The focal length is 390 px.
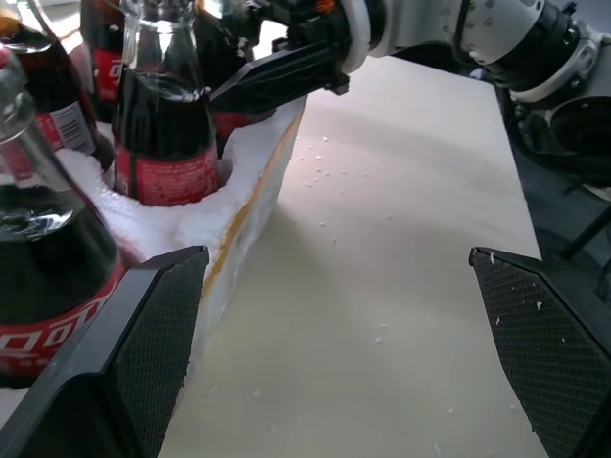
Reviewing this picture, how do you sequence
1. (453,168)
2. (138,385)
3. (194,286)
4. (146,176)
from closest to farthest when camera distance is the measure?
(138,385) → (194,286) → (146,176) → (453,168)

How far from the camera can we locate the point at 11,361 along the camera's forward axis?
0.113 meters

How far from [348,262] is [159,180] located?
16.6 centimetres

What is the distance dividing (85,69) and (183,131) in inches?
4.48

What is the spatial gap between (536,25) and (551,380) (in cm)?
26.2

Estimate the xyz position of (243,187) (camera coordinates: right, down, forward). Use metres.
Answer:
(-0.030, -0.020, 0.190)

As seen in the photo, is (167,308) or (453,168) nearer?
(167,308)

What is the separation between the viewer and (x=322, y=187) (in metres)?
0.353

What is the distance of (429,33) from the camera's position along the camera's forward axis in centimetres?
25.8

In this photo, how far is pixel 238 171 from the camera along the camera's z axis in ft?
0.643

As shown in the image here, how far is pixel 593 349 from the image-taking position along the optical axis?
0.060 meters

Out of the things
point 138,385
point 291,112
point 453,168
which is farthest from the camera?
point 453,168

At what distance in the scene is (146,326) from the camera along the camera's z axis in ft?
0.219

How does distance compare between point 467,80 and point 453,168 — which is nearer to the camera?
point 453,168

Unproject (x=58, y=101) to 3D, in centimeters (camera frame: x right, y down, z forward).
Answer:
(-11.5, -6.0, 17.8)

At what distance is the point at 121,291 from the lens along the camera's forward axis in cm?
7.1

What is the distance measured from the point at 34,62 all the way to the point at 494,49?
270 millimetres

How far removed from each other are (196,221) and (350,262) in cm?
15.4

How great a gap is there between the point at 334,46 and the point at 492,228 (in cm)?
24.0

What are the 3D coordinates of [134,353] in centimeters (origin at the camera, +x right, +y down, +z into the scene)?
(-2.8, 2.0, 6.2)

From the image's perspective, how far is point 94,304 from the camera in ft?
0.399

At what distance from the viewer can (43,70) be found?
6.71 inches

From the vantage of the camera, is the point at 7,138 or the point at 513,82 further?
the point at 513,82
